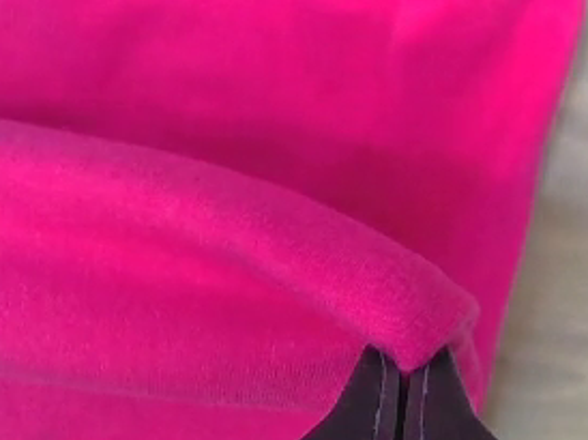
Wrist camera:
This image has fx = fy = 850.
Q1. What's the camera's distance to the point at (159,254)? [m]
A1. approximately 0.168 m

Q2. What's the camera's distance to the point at (265,290)? [m]
A2. approximately 0.163 m

Q3. What's the camera's distance to the point at (284,323)? [m]
A3. approximately 0.161 m

Q4. What's the camera's distance to the point at (282,54)? [m]
A4. approximately 0.242 m

Q5. What's the camera's distance to the point at (93,33)? [m]
A5. approximately 0.261 m

